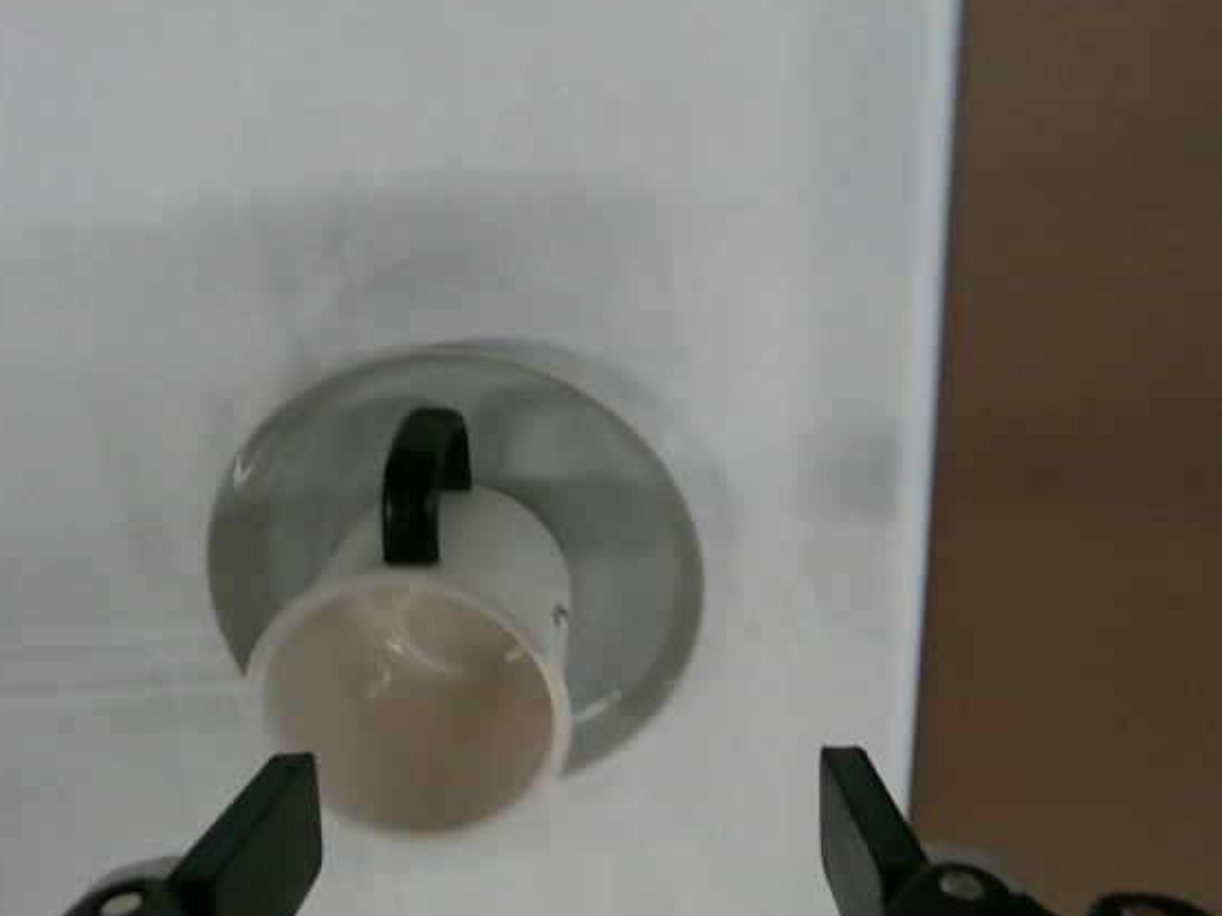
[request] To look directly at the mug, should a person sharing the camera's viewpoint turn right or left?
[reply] left
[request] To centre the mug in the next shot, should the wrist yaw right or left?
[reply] left
